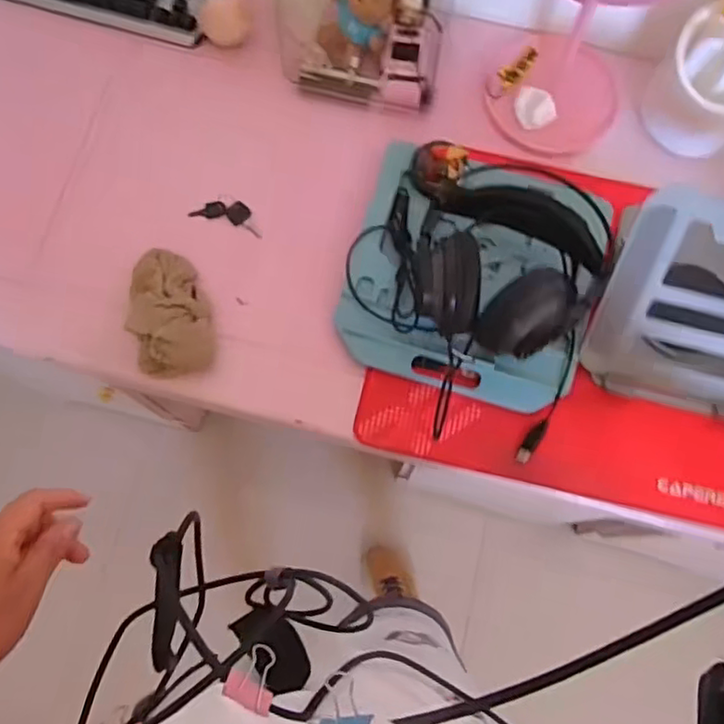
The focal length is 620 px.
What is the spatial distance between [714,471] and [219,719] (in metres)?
0.642

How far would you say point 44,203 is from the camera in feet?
3.130

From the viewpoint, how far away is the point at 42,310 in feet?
3.364

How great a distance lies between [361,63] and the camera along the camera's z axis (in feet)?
2.627

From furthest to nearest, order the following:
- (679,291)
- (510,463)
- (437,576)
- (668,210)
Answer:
(437,576) > (679,291) > (510,463) > (668,210)

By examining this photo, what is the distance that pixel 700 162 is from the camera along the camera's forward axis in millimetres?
762

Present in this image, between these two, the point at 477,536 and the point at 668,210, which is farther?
the point at 477,536

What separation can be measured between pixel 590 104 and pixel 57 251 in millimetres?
804

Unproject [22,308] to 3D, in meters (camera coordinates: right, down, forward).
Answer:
(-0.524, -0.078, 0.994)

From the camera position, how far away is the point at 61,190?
96.3 cm

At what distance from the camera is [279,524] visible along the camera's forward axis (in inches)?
57.75

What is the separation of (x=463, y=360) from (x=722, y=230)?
281 mm

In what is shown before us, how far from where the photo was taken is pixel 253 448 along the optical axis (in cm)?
146.6

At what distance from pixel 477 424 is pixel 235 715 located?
0.463 meters

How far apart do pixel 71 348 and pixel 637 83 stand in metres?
0.960

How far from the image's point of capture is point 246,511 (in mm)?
1488

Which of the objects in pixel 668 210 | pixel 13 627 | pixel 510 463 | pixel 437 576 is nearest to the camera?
pixel 13 627

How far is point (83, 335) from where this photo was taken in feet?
3.612

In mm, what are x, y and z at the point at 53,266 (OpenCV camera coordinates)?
(-485, -145, 1013)

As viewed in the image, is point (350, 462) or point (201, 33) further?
point (350, 462)

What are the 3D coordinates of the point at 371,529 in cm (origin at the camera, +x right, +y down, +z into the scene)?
(2.4, 38.8, 139.8)

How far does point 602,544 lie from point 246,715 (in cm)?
114.1

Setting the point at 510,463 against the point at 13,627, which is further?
the point at 510,463
